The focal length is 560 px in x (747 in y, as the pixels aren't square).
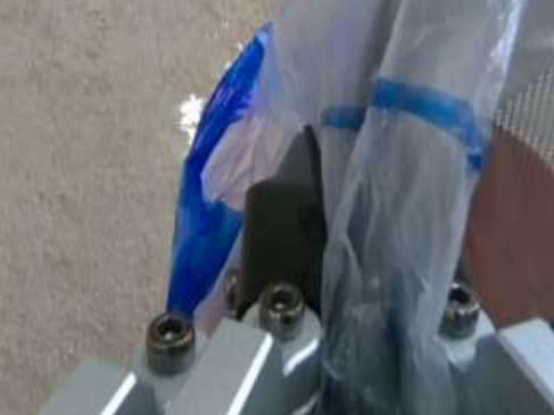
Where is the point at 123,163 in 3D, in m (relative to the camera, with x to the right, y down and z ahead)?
(-0.113, -0.025, 0.412)

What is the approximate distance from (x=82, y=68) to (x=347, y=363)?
0.363 meters

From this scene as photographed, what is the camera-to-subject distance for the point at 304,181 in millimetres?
116

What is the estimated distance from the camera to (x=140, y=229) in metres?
0.410

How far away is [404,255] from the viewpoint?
0.094 meters

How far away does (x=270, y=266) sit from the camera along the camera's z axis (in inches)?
4.23

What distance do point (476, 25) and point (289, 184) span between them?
1.71 inches

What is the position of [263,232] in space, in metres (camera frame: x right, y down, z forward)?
(-0.002, 0.004, 0.111)

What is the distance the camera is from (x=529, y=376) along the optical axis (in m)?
0.077

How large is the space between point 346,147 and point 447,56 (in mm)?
26

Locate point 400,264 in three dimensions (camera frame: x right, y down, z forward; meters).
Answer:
(0.021, 0.007, 0.094)

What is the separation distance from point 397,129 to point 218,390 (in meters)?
0.044

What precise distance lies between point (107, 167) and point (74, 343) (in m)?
0.096

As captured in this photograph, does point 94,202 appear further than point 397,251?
Yes

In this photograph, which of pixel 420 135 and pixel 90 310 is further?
pixel 90 310

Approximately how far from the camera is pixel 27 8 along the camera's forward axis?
0.398 metres

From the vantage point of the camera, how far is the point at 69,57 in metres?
0.407

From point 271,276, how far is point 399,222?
26 millimetres

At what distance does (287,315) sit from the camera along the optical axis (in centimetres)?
9.5

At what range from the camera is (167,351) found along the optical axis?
9.2 centimetres

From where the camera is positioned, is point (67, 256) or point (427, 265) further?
point (67, 256)
